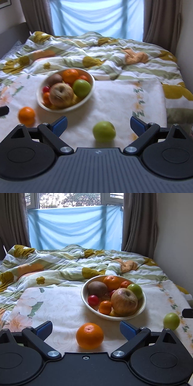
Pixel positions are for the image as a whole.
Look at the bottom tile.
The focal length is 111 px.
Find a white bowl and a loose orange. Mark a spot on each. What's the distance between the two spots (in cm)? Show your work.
White bowl: at (84, 288), depth ≈ 33.3 cm
Loose orange: at (89, 335), depth ≈ 20.4 cm
Gap in the image plane ≈ 10.2 cm
Depth gap = 33.3 − 20.4 = 12.9 cm
Distance = √(gap in the image plane² + depth gap²) = √(10.2² + 12.9²) = 16.4 cm
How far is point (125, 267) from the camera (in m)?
0.856
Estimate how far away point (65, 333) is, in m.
0.253
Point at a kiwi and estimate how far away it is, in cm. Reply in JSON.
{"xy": [97, 288], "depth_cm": 32.0}
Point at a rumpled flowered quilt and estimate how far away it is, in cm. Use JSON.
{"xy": [34, 270], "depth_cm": 81.4}
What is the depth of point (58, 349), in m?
0.221
